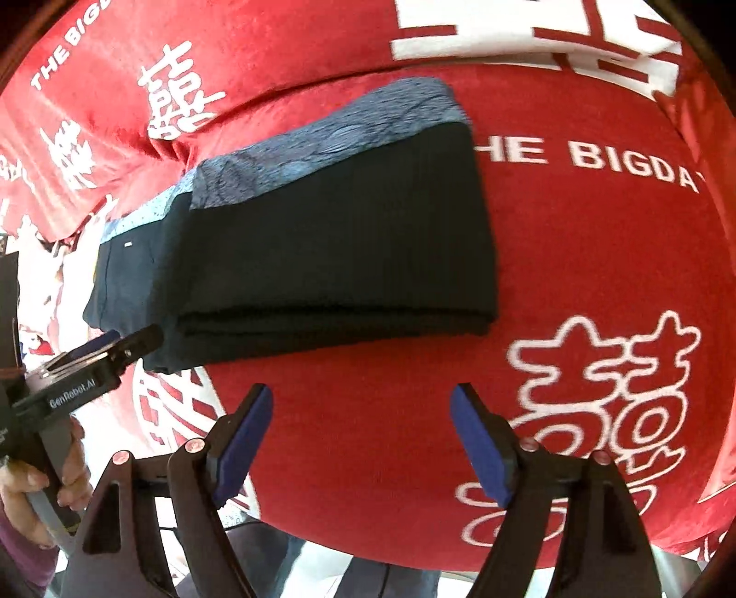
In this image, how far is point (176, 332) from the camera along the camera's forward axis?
199 mm

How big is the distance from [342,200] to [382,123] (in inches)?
2.20

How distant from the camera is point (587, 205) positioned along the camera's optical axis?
0.119 meters

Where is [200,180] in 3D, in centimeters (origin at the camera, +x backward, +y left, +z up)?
(-18.6, 13.3, 11.0)

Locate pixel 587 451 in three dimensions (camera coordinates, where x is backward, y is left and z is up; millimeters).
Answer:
(-103, -122, -74)

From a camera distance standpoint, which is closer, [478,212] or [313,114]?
[478,212]

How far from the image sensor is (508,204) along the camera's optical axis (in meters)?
0.138

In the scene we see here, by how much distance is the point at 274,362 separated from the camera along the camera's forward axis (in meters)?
0.181

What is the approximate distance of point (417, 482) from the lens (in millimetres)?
138

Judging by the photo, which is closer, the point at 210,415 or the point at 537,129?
the point at 537,129

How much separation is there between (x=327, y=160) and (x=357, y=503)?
21.4 cm

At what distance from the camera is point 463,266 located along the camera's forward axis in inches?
5.17

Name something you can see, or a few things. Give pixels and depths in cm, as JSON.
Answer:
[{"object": "red cloth", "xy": [598, 257], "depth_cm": 11.4}, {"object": "pants", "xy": [331, 248], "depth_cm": 14.9}]

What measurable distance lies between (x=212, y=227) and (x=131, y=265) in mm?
226

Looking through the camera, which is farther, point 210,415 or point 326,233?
point 210,415

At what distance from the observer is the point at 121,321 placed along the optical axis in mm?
294

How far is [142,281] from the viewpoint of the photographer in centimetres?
27.5

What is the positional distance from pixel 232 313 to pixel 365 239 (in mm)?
101
